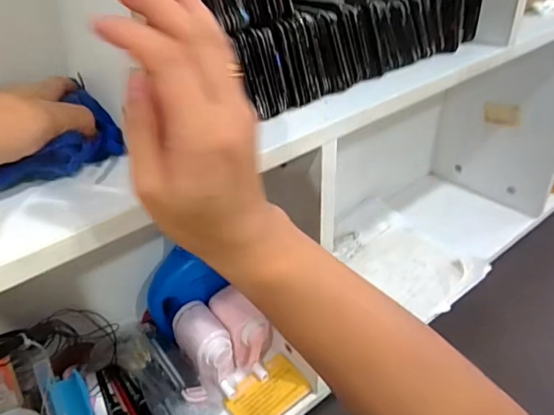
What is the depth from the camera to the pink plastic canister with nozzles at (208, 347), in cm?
50.5
